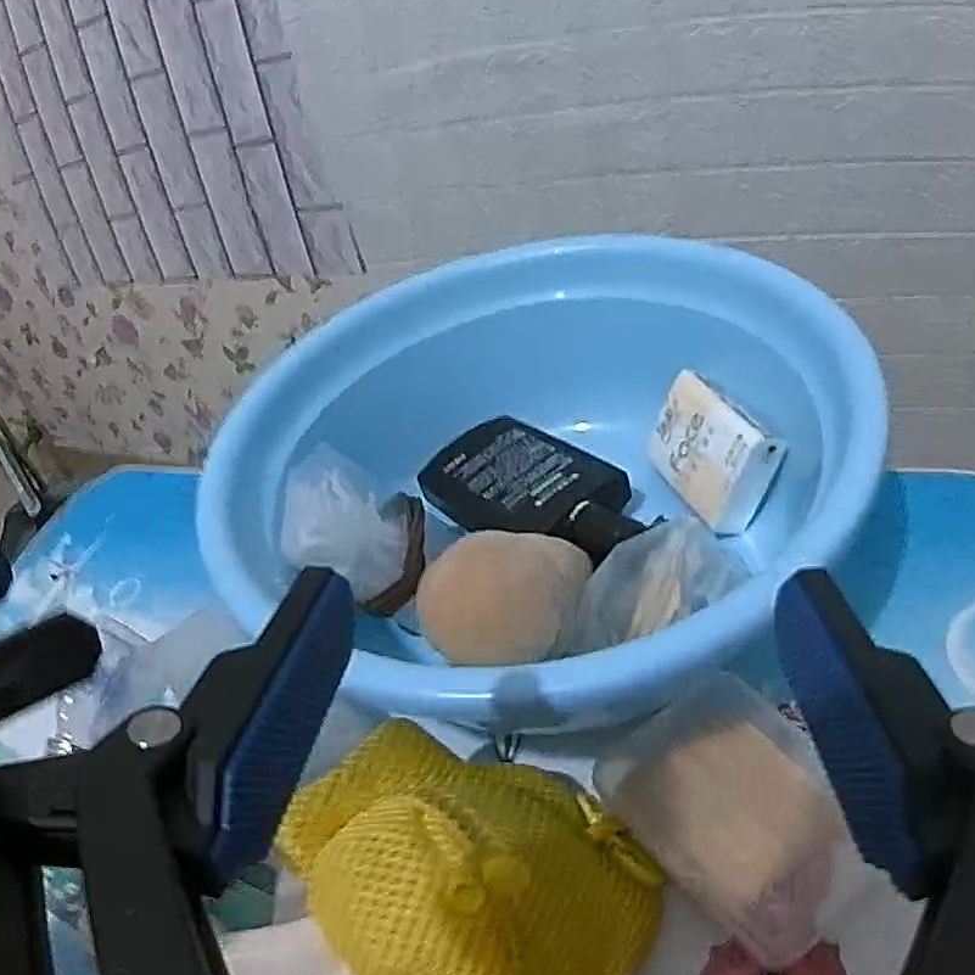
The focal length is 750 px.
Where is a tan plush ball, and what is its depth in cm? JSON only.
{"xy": [496, 599], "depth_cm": 19.3}
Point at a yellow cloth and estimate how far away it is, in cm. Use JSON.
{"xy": [488, 907], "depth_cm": 14.8}
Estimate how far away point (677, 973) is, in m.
0.17
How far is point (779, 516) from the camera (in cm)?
29.1
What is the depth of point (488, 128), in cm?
73.6
